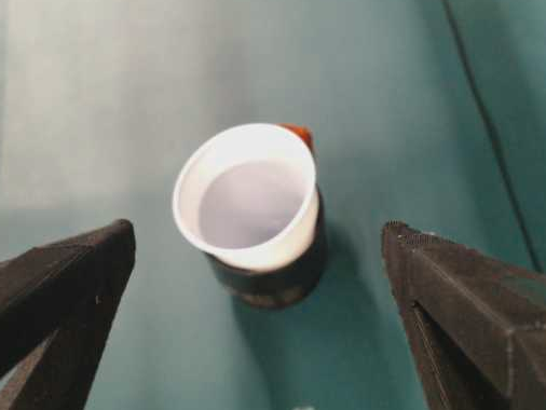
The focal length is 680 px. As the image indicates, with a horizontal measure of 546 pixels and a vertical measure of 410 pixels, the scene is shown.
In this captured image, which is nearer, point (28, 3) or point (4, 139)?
point (4, 139)

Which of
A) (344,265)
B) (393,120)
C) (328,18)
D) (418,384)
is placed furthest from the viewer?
(328,18)

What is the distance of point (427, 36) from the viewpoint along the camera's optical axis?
1.651ft

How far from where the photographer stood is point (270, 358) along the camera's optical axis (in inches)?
15.54

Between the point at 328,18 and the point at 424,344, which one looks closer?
the point at 424,344

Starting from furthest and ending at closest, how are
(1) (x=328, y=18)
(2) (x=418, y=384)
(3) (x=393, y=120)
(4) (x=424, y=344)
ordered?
(1) (x=328, y=18) > (3) (x=393, y=120) > (2) (x=418, y=384) > (4) (x=424, y=344)

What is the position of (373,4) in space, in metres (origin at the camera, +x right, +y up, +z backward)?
(0.078, 0.154, -0.526)

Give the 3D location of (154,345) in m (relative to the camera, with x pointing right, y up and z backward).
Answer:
(-0.072, -0.086, -0.408)

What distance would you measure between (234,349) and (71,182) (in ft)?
0.57

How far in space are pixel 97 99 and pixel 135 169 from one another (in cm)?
7.4

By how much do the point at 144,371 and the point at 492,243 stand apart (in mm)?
226

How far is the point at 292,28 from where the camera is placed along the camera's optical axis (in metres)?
0.52

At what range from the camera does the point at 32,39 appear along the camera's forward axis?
0.55m

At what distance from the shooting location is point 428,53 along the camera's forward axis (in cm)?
49.5

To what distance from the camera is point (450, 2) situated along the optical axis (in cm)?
51.7

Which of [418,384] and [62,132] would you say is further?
[62,132]

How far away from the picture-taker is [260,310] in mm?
410

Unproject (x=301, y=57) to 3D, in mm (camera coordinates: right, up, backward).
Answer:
(21, 109, -507)

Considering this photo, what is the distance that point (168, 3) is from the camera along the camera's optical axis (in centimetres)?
55.3

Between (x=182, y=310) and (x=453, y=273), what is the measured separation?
345mm

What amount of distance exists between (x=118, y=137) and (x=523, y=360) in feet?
1.49

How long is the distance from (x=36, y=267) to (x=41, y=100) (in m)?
0.46

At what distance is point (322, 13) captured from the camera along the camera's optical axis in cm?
52.8
